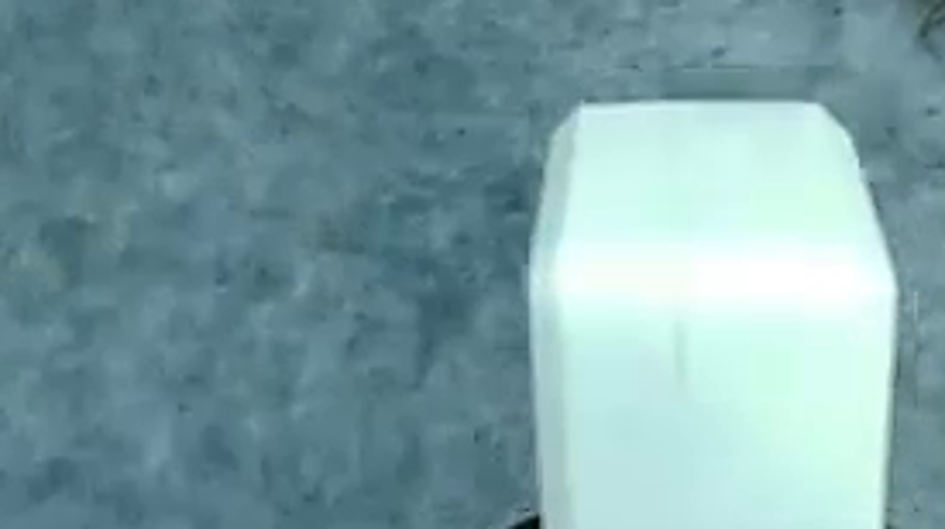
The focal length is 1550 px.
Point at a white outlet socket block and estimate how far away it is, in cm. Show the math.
Location: (713, 455)
Edges: (541, 489), (884, 489)
Size in the image = 884 - 541 = 343 px
Actual size: about 2.3 cm
Distance = focal length * actual size / size in the image = 1550 * 2.3 / 343 = 10.4 cm
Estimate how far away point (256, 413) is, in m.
0.164
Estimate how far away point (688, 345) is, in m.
0.097
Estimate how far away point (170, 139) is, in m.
0.156
